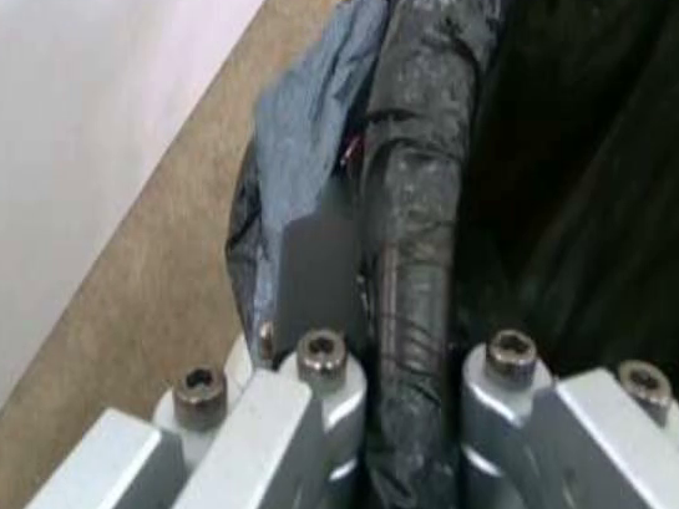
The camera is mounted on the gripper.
Prompt: Would point x=109, y=136 be farther from the viewpoint than point x=192, y=142? Yes or no?
Response: no

Prompt: Depth reading at point x=261, y=30, in inches? A rough figure will do.
Response: 26 inches

Prompt: What's the distance from my viewpoint to point x=217, y=178, in inches? A rough figure will do.
Response: 22 inches

Prompt: I'd like the distance from the camera to point x=71, y=396. Measure in inches. A rough figure will do.
Response: 18 inches

